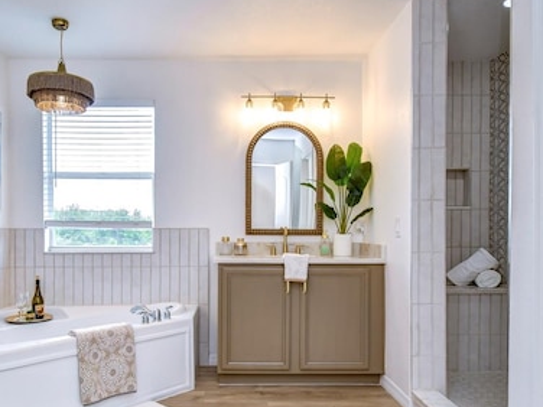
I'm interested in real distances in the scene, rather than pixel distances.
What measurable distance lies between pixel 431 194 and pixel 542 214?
1098mm

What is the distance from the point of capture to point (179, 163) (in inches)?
129

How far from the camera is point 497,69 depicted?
346 centimetres

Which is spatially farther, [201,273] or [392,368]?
[201,273]

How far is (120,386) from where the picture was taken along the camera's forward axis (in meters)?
2.25

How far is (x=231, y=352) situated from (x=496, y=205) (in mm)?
2427

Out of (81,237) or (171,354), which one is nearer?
(171,354)

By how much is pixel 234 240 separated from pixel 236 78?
1335 millimetres

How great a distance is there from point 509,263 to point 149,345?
2.03m

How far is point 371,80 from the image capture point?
10.6 ft

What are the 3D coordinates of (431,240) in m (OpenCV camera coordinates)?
(0.95, 0.23, 2.48)

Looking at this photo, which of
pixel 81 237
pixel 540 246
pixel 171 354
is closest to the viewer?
pixel 540 246

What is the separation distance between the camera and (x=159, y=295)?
3.19 meters

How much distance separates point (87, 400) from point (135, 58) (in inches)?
101

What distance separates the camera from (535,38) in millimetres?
1467

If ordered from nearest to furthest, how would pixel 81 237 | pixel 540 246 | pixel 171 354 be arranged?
pixel 540 246
pixel 171 354
pixel 81 237

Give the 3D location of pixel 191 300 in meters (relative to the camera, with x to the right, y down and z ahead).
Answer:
(-0.67, 0.81, 3.21)

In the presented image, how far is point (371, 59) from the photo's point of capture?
3246 millimetres

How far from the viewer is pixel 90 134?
320 cm

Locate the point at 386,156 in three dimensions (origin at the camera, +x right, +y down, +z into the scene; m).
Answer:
(0.79, -0.32, 2.89)

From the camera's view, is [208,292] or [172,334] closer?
[172,334]

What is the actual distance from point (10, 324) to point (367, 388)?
8.20ft

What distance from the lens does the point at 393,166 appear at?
276 cm
